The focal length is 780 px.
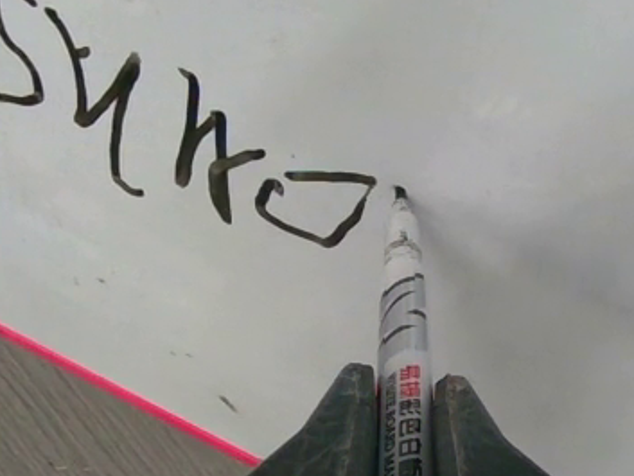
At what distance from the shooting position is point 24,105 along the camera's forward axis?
0.24m

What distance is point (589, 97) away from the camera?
0.531 feet

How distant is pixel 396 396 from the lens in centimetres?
13.4

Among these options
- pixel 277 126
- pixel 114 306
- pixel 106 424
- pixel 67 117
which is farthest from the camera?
pixel 106 424

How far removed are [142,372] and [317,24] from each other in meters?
0.16

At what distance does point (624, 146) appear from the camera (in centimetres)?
16.3

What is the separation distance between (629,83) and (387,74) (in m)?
0.06

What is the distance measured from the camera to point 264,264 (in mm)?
232

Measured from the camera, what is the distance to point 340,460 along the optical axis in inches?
3.84

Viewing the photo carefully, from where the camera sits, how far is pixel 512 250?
0.624ft

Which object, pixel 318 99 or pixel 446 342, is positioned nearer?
pixel 318 99

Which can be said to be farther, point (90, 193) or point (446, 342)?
point (90, 193)

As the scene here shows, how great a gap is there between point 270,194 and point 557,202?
7.9 centimetres

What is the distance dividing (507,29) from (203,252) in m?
0.12

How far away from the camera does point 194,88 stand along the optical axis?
21.0cm

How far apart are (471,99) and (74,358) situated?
195mm

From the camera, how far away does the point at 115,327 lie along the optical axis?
0.28 m

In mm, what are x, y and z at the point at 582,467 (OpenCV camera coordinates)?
(78, 68, 217)

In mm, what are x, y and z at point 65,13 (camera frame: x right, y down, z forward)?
(-64, -58, 216)

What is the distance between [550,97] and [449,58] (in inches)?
0.94

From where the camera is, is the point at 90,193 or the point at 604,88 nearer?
the point at 604,88

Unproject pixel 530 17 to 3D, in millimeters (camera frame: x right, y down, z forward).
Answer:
(44, -46, 159)

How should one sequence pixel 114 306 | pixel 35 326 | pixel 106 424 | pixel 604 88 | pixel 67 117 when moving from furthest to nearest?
1. pixel 106 424
2. pixel 35 326
3. pixel 114 306
4. pixel 67 117
5. pixel 604 88
